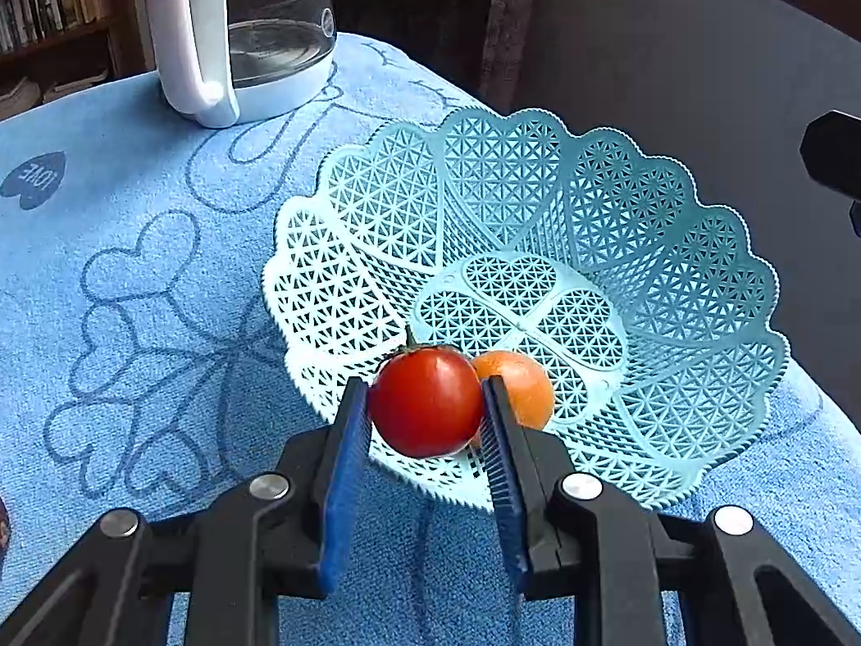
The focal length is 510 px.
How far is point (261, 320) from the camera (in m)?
0.23
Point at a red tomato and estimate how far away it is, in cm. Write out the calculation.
Position in the image: (427, 400)
Edges: (367, 402), (482, 402)
Size in the image = 482 - 367 = 115 px
Physical size ≈ 2.6 cm
Depth = focal length · physical size / size in the image = 510 · 2.6 / 115 = 11.5 cm
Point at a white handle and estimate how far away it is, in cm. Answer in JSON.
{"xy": [185, 7], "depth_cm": 24.7}
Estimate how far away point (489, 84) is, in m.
1.10
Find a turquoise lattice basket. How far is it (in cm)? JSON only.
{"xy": [486, 229], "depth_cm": 27.0}
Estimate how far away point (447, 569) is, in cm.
15.1
